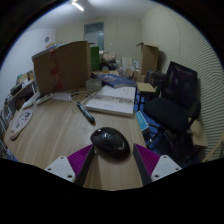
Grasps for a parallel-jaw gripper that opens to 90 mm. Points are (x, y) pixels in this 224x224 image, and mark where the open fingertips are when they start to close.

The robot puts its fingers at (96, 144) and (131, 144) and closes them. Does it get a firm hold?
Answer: No

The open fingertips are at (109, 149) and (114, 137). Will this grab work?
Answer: No

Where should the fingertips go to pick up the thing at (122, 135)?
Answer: [[98, 155], [123, 133]]

